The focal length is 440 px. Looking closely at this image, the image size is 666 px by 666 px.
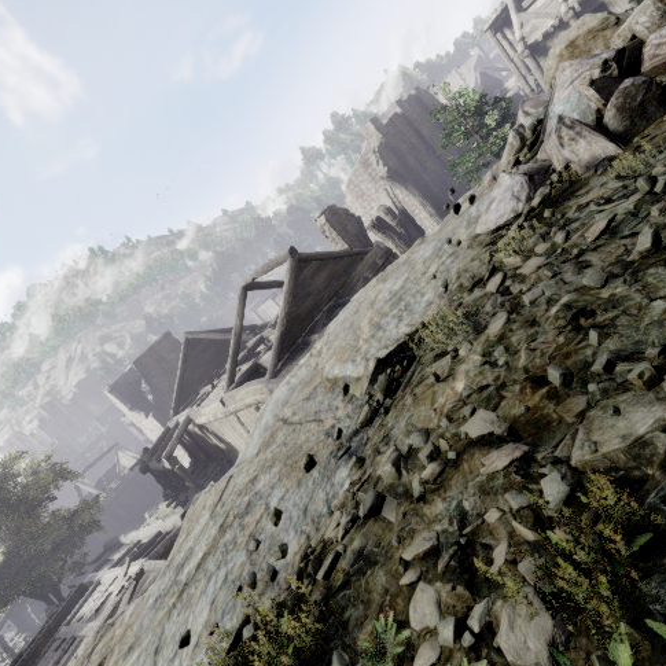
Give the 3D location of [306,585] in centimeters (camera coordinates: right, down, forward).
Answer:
(-13, 116, 212)

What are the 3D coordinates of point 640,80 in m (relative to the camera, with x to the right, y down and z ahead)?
(2.07, -1.71, 2.97)

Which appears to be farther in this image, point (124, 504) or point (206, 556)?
point (124, 504)

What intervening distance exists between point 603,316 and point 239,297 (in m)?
19.9

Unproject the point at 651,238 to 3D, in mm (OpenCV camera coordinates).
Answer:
(1312, -399, 1869)

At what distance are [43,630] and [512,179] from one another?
2395cm

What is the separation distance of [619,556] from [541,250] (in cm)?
204

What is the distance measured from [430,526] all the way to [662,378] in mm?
925

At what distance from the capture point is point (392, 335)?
370 centimetres

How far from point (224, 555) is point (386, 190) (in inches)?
1193

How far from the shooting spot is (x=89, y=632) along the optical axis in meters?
14.2

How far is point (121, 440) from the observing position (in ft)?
255

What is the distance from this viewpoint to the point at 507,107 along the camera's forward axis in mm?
20959

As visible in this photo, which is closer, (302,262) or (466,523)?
(466,523)

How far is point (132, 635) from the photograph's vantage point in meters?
3.34

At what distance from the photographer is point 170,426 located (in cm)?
2596

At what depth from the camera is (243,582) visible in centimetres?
268

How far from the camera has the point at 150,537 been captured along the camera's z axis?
1923 cm

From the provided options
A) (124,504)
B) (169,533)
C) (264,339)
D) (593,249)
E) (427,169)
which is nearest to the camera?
(593,249)

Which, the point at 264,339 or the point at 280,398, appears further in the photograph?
the point at 264,339

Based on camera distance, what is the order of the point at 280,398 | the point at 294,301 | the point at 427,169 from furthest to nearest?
the point at 427,169, the point at 294,301, the point at 280,398

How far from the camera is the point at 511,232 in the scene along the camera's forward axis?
309 cm

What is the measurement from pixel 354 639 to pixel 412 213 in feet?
124
